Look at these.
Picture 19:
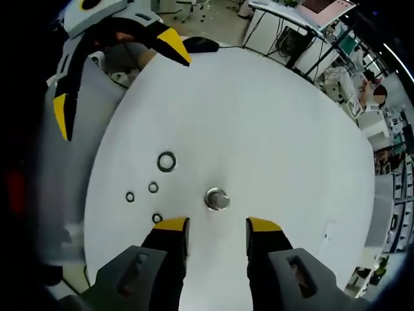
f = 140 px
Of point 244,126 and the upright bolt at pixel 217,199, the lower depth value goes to the upright bolt at pixel 217,199.
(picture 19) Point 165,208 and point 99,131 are 21.3 centimetres apart.
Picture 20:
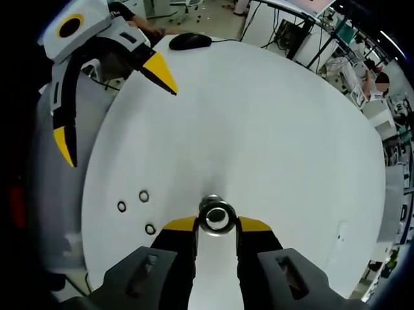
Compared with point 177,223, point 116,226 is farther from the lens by 8.2 centimetres.
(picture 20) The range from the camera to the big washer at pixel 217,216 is 12.6 centimetres.
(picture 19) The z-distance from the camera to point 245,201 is 22.6 centimetres.
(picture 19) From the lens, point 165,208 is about 20.6 centimetres away.
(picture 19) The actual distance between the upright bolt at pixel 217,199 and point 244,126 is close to 15.8 centimetres.
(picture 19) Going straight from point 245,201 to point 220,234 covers 7.3 centimetres.
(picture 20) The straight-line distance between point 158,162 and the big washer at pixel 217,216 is 12.3 centimetres.
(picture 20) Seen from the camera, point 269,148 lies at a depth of 21.6 centimetres.
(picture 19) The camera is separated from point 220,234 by 20.8 centimetres.
